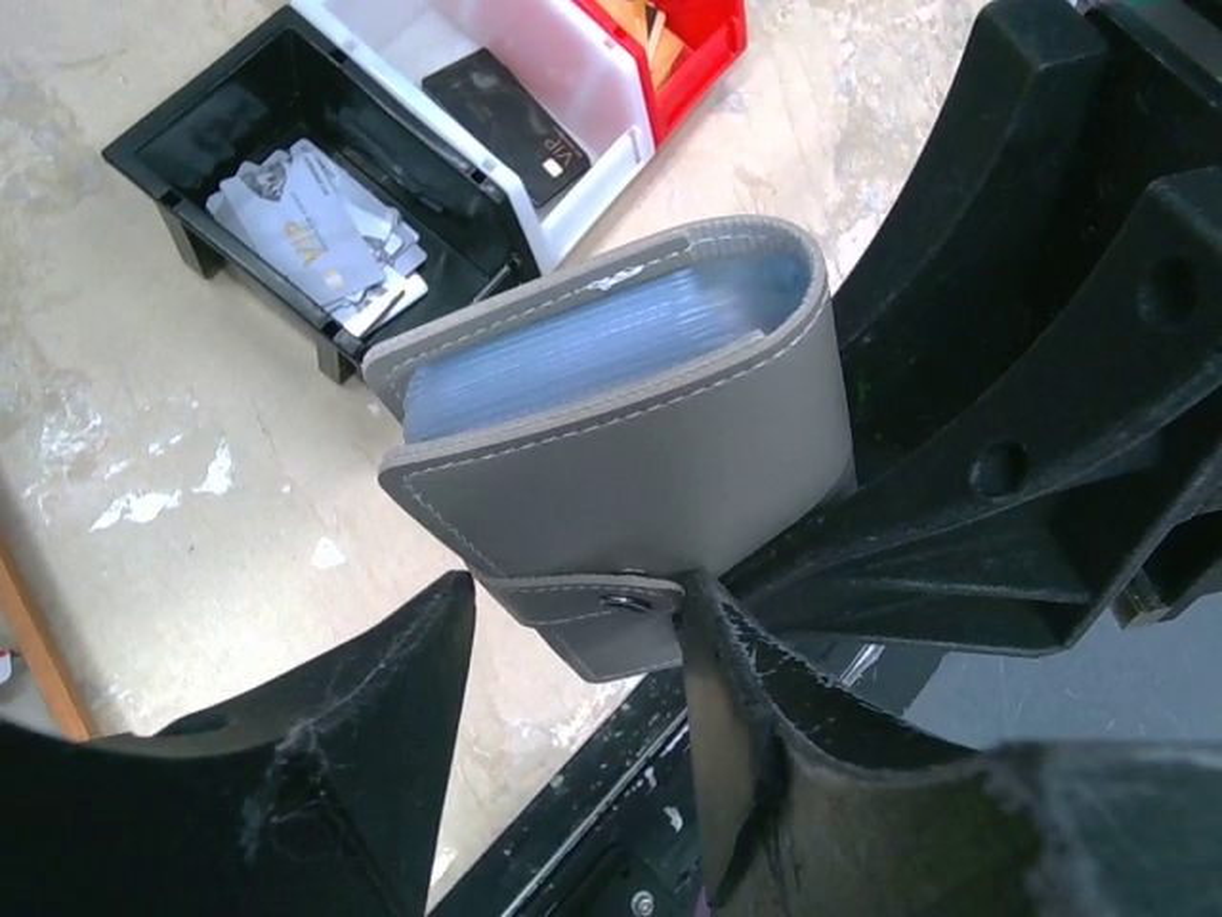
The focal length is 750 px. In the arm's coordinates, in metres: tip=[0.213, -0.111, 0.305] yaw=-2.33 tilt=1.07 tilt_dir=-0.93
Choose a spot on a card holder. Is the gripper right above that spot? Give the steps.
Card holder: pixel (631, 419)
Going straight down, the gripper lands at: (579, 590)
Offset right in the picture ≈ -0.007 m (as if seen from straight overhead; perspective puts the point's pixel right of the landing spot)
Offset up in the picture ≈ 0.020 m
Picture right, in the arm's axes = (cos(yaw), sin(yaw)) = (cos(-2.33), sin(-2.33)) = (-0.688, -0.725)
Picture up, in the arm's axes = (-sin(yaw), cos(yaw)) = (0.725, -0.688)
Move = offset right * picture right + offset up * picture up = -0.007 * (-0.688, -0.725) + 0.020 * (0.725, -0.688) = (0.019, -0.009) m
Target = tip + move = (0.213, -0.111) + (0.019, -0.009) = (0.232, -0.120) m
Length of the move = sqrt(0.019^2 + (-0.009)^2) = 0.021 m
Lined up (within 0.02 m)? 0.021 >= 0.02, so no
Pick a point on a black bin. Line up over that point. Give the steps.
Black bin: pixel (287, 86)
Going straight down, the gripper lands at: (579, 590)
Offset right in the picture ≈ -0.104 m
Offset up in the picture ≈ 0.278 m
Picture right, in the arm's axes = (cos(yaw), sin(yaw)) = (cos(-2.33), sin(-2.33)) = (-0.688, -0.725)
Picture up, in the arm's axes = (-sin(yaw), cos(yaw)) = (0.725, -0.688)
Move = offset right * picture right + offset up * picture up = -0.104 * (-0.688, -0.725) + 0.278 * (0.725, -0.688) = (0.273, -0.116) m
Target = tip + move = (0.213, -0.111) + (0.273, -0.116) = (0.486, -0.227) m
Length of the move = sqrt(0.273^2 + (-0.116)^2) = 0.297 m
Already lined up (within 0.02 m)? 0.297 >= 0.02, so no
